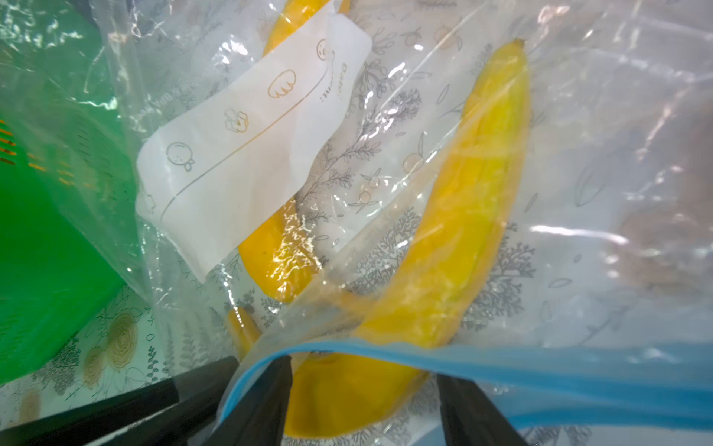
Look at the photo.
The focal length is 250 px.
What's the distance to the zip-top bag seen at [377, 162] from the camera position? About 13.7 cm.
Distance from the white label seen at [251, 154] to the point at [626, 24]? I get 17.2 cm.
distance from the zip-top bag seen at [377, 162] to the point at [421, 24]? 7.7 cm
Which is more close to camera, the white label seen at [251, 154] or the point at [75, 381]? Should be the white label seen at [251, 154].
